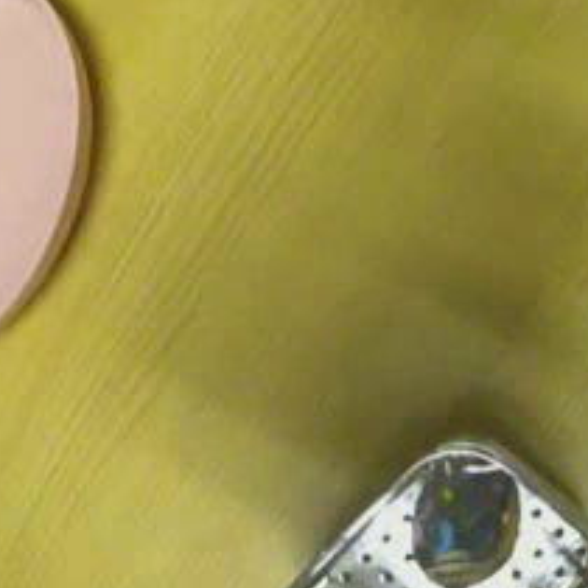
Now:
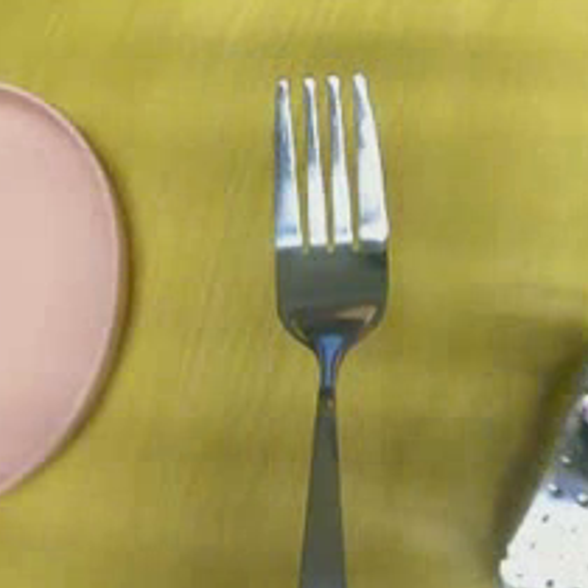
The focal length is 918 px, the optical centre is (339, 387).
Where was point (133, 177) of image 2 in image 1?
[119, 89]
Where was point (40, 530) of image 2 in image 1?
out of view
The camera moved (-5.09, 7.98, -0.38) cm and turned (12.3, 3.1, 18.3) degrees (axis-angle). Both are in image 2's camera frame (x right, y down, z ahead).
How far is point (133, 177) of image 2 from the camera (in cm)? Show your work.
Match in image 1: (119, 89)
Lens distortion: too large to triangulate
Estimated depth: about 36.9 cm
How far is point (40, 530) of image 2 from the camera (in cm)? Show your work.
Match in image 1: out of view, so can't triangulate
Estimated depth: about 34.7 cm
